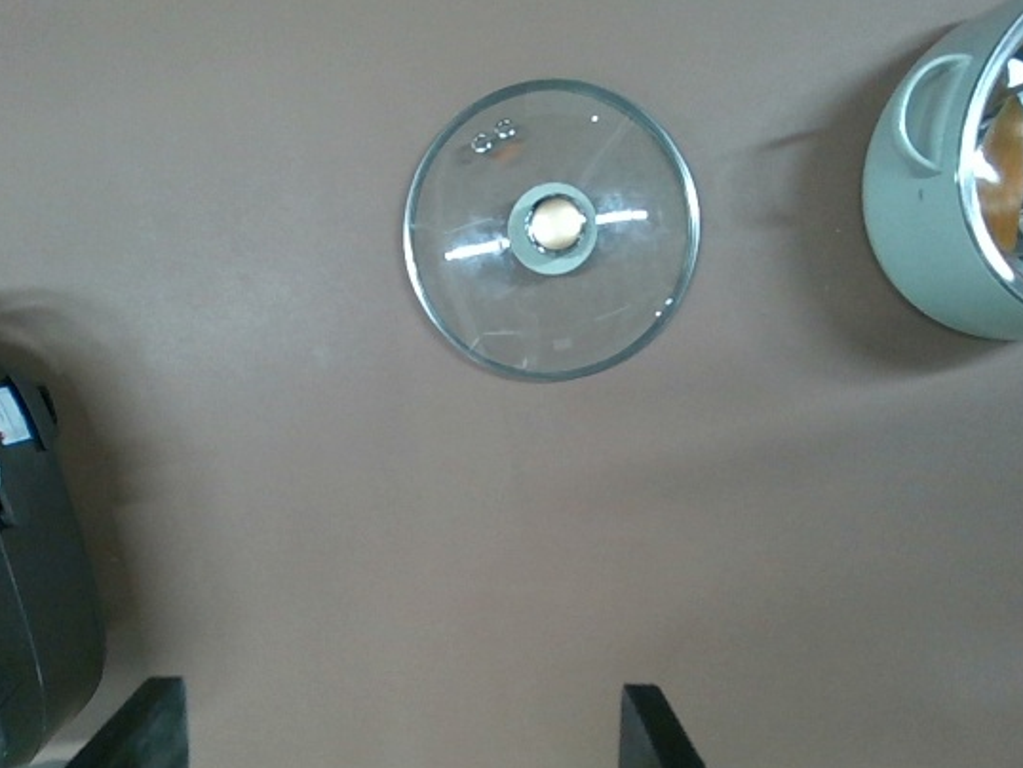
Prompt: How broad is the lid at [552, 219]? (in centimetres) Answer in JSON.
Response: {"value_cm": 24.1}

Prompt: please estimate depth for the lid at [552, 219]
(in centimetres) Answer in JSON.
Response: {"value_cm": 55.2}

